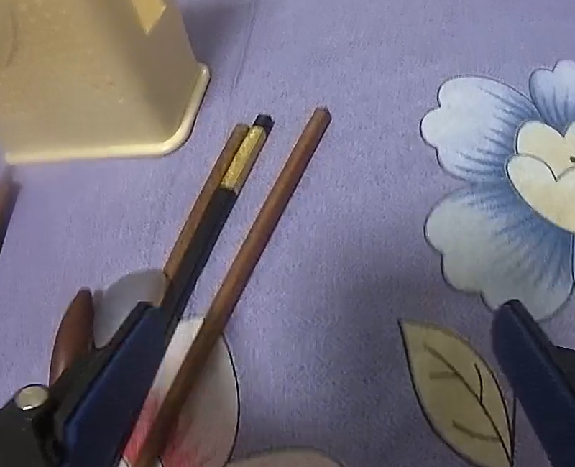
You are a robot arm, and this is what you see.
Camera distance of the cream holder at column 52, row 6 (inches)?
5.1 in

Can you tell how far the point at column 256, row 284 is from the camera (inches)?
6.3 in

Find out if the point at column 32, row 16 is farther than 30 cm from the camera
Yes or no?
no

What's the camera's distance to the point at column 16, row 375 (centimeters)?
16.1 cm

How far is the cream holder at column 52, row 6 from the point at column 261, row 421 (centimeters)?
16.0 cm

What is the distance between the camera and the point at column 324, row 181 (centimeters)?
17.4 cm

